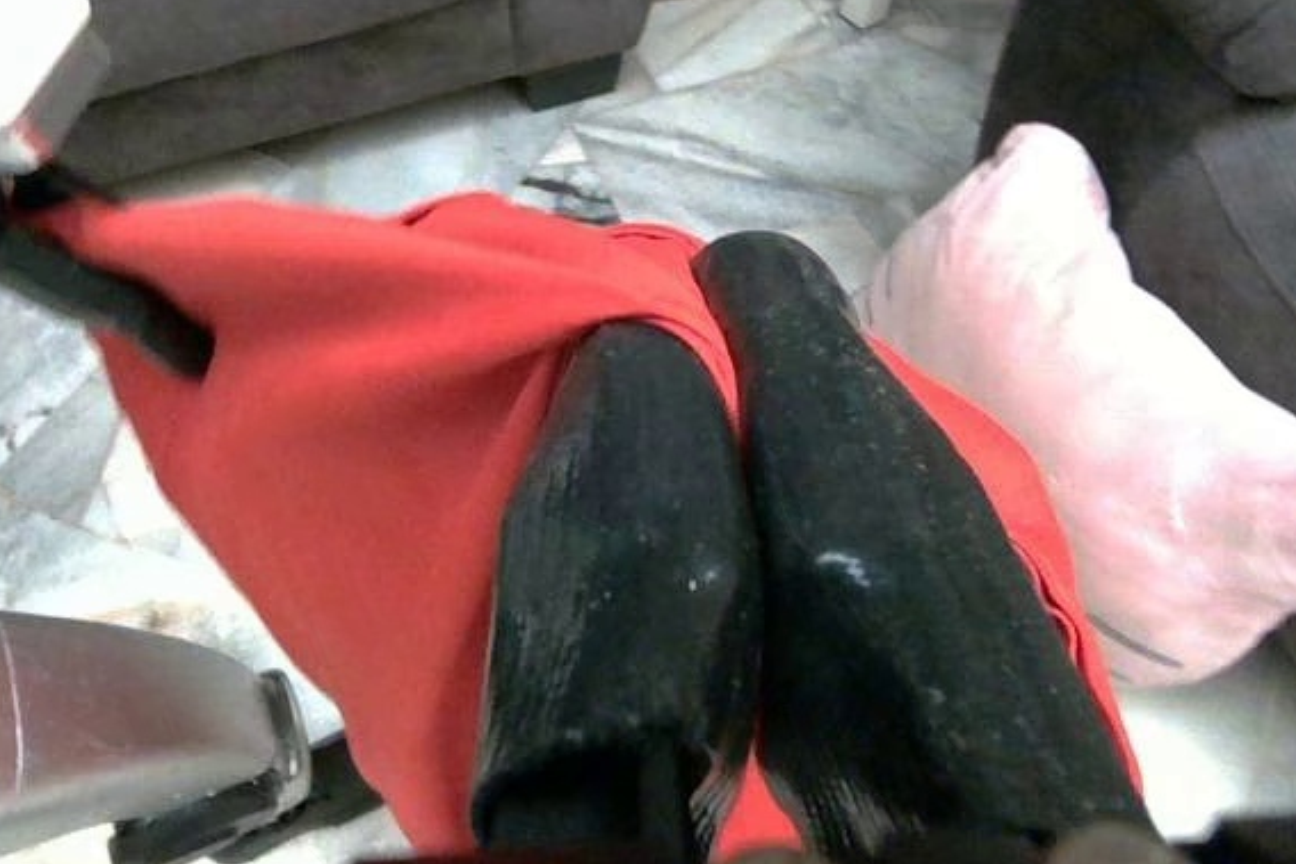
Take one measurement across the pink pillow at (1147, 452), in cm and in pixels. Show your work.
Actual size ≈ 39.0 cm
Endpoints: (958, 187), (1270, 625)
Size in pixels = √((1270 − 958)² + (625 − 187)²) = 538 px
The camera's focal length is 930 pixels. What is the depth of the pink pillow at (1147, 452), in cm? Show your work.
Depth = focal length × actual size ÷ size in pixels = 930 × 39.0 ÷ 538 = 67.4 cm
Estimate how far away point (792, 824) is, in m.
0.06
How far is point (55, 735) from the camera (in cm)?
35.0
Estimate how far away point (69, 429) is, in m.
1.01
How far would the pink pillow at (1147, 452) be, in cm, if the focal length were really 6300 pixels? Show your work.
Depth = focal length × actual size ÷ size in pixels = 6300 × 39.0 ÷ 538 = 456.7 cm
